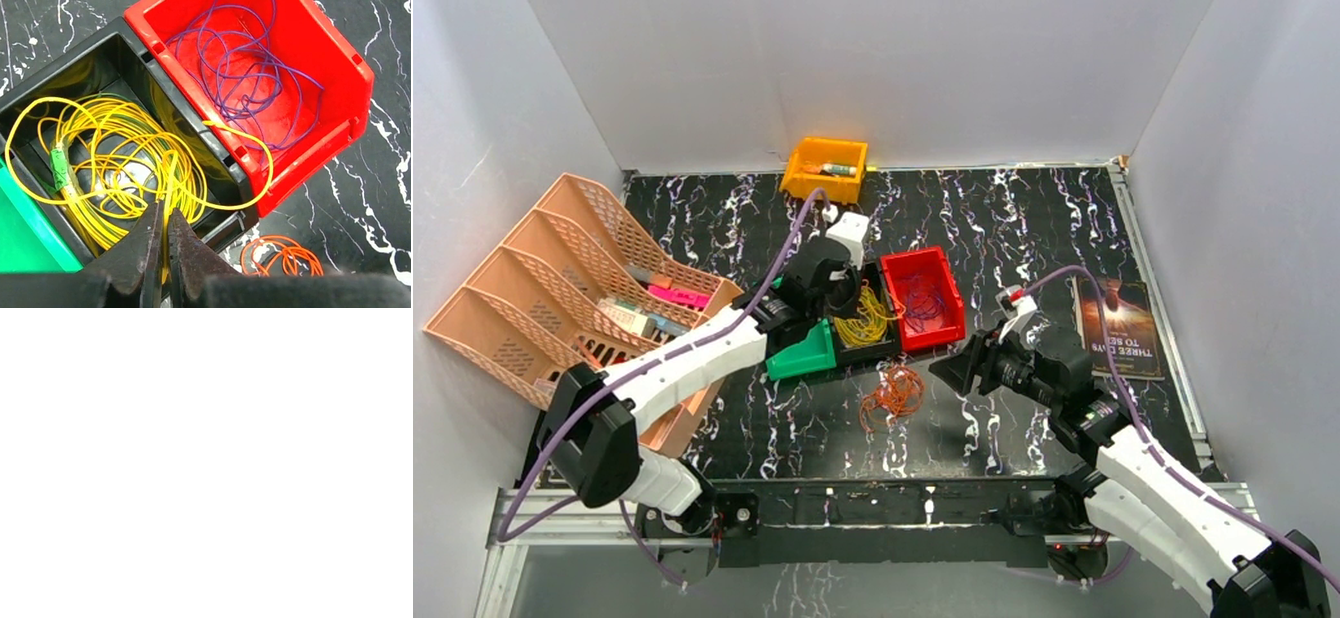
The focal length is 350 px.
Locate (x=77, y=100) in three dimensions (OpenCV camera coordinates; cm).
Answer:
(-10.5, -4.3, 28.0)

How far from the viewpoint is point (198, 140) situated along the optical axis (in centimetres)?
24.2

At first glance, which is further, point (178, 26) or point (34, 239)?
point (178, 26)

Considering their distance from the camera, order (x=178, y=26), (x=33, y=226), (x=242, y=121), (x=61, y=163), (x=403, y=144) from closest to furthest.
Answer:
(x=33, y=226), (x=61, y=163), (x=178, y=26), (x=242, y=121), (x=403, y=144)

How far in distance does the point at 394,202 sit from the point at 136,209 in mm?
241

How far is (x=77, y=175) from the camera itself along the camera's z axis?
0.927ft

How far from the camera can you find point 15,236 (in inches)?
10.64

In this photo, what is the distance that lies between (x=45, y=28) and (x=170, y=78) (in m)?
0.15

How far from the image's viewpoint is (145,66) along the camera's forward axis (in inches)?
9.27

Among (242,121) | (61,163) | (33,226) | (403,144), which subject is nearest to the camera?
(33,226)

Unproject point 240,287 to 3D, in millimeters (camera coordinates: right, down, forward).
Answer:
(3, 13, 33)

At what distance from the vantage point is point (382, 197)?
13.45 inches

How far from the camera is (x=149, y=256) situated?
3.49 inches

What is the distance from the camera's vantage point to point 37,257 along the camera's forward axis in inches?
10.69

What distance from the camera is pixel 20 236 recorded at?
0.890ft

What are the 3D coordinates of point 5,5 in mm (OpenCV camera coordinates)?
(-178, -133, 301)

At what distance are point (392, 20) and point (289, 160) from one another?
19.8 centimetres

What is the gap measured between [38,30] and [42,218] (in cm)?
18.4

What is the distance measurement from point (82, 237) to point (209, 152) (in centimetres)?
10.0

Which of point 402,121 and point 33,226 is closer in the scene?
point 33,226

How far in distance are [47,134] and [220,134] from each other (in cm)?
14.7

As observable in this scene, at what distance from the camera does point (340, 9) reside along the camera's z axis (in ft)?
1.19

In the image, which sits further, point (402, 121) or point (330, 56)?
point (402, 121)
